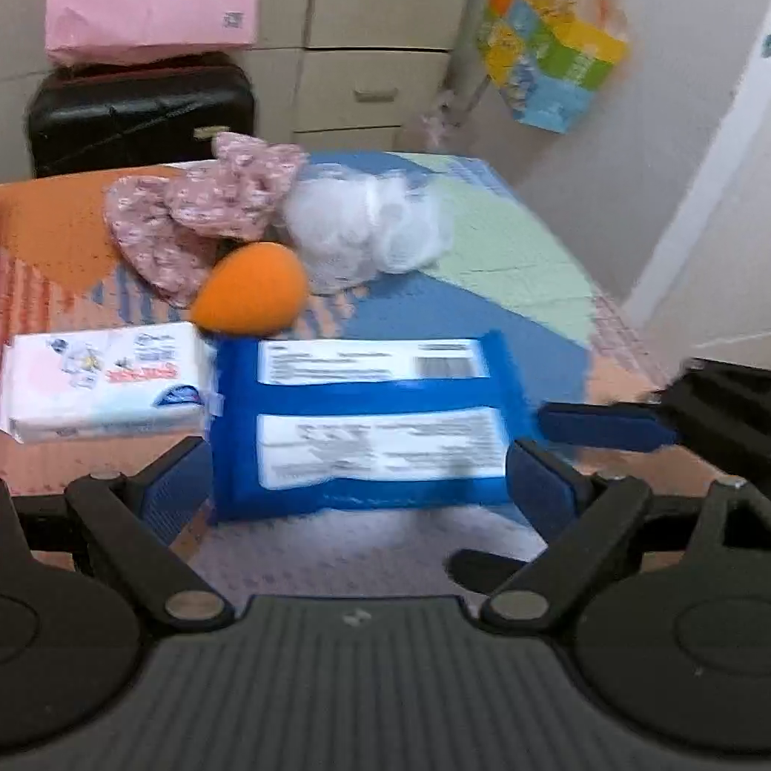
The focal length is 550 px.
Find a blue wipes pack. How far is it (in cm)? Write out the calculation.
Pixel: (362, 422)
Edge pixels: (209, 430), (530, 418)
Size in the image = sqrt((530 - 209)**2 + (430 - 418)**2) = 321 px
Real size ~ 12.4 cm
Distance from the camera = focal length * real size / size in the image = 550 * 12.4 / 321 = 21.2 cm
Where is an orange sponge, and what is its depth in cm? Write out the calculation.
Pixel: (251, 289)
Edge pixels: (199, 289), (310, 289)
Size in the image = 310 - 199 = 111 px
Real size ~ 4.9 cm
Distance from the camera = focal length * real size / size in the image = 550 * 4.9 / 111 = 24.3 cm
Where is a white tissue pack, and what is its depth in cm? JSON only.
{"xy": [103, 382], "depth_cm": 19.2}
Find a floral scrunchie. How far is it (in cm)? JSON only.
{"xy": [199, 215], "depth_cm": 23.3}
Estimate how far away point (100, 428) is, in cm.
18.9
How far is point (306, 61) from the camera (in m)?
0.991
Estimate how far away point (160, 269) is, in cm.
24.2
